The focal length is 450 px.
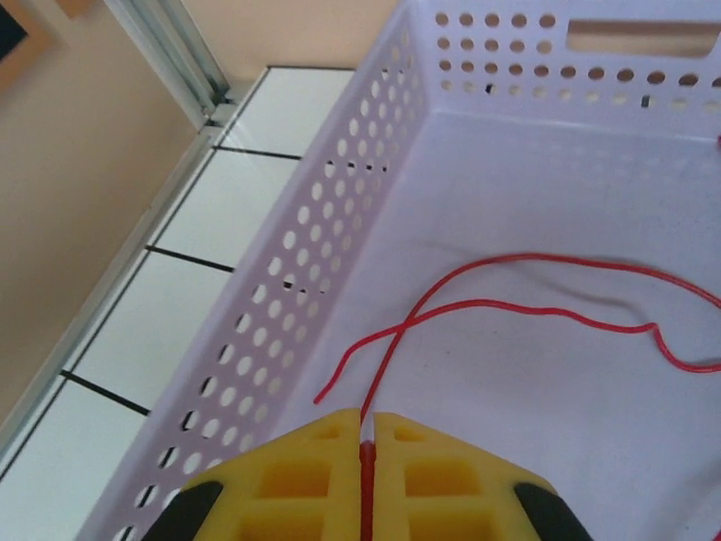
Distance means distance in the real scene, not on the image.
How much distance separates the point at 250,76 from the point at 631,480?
1.389 ft

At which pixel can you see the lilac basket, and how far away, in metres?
(337,260), 0.254 metres

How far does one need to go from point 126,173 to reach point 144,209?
0.036 m

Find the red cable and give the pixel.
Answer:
(399, 329)

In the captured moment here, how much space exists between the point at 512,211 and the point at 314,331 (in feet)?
0.438

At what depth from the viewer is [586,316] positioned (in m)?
0.220

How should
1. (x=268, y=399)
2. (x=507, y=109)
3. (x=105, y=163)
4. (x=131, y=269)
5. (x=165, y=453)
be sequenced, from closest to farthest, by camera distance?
(x=165, y=453), (x=268, y=399), (x=507, y=109), (x=131, y=269), (x=105, y=163)

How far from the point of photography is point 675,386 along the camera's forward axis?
0.195 m

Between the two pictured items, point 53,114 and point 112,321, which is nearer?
point 112,321

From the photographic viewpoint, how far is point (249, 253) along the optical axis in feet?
0.630

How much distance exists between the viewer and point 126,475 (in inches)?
6.14

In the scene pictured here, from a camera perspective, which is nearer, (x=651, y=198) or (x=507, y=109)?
(x=651, y=198)

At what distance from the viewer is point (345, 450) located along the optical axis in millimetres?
74

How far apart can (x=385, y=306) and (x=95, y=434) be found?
0.616 ft

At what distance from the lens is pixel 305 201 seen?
21.2cm

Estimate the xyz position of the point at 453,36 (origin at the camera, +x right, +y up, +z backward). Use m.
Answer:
(0.057, 0.142, -0.266)

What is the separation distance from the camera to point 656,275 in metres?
0.217

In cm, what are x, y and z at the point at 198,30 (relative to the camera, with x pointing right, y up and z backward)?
(-14.3, 21.7, -39.6)

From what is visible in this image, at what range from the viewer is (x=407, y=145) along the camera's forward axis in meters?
0.296
